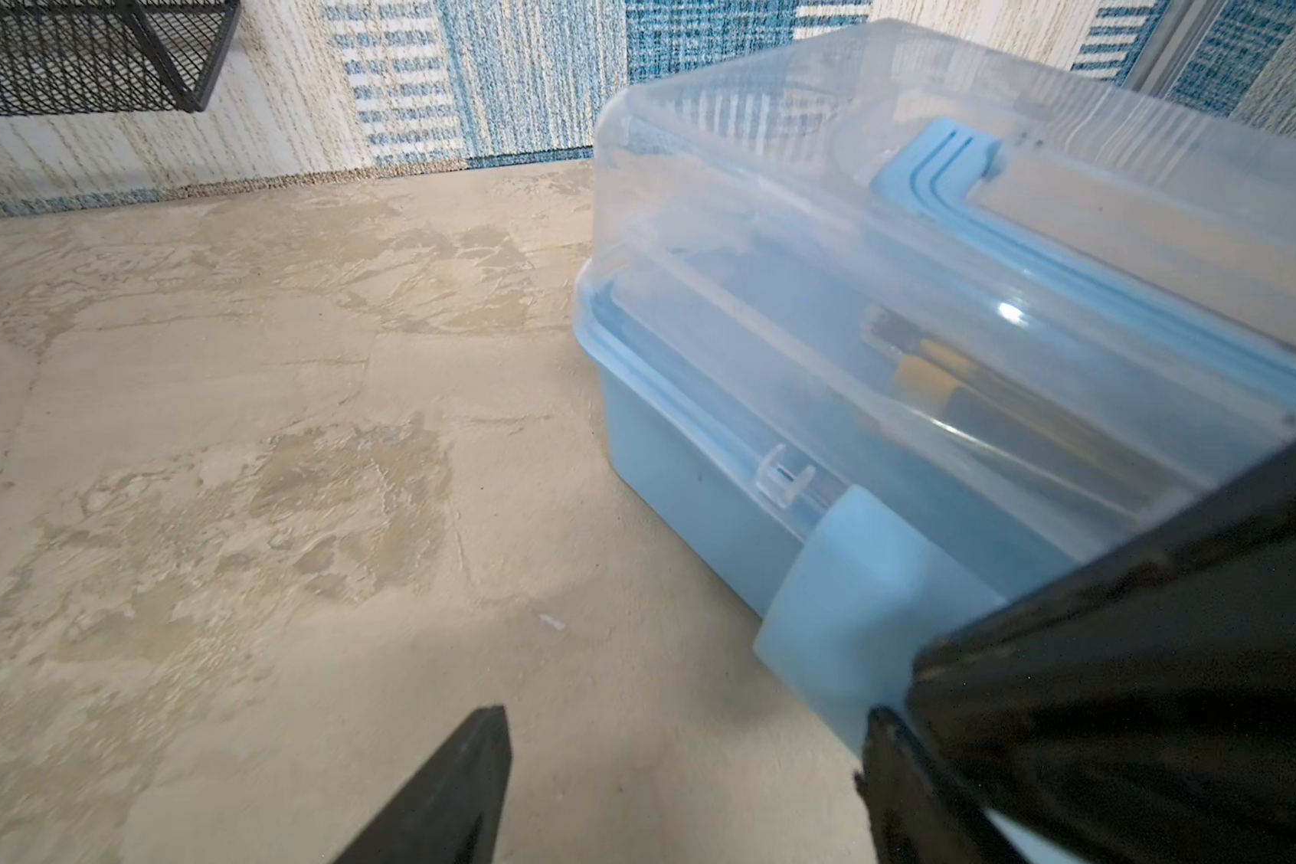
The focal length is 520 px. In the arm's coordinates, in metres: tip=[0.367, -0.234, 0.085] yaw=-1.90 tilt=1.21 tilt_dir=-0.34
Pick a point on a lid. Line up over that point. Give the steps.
Lid: pixel (953, 279)
Where the gripper would land: (666, 816)
Gap right in the image ≈ 0.044 m
Gap up in the image ≈ 0.053 m
Image right, in the arm's axes = (cos(yaw), sin(yaw)) = (cos(-1.90), sin(-1.90)) = (-0.323, -0.946)
Image up, in the arm's axes = (-sin(yaw), cos(yaw)) = (0.946, -0.323)
Move = gap right × image right + gap up × image up = 0.044 × (-0.323, -0.946) + 0.053 × (0.946, -0.323) = (0.036, -0.059) m
New position = tip + move = (0.367, -0.234) + (0.036, -0.059) = (0.403, -0.293) m
Distance to move = √(0.036² + (-0.059)²) = 0.069 m
Already lined up (within 0.02 m)? 0.069 ≥ 0.02, so no
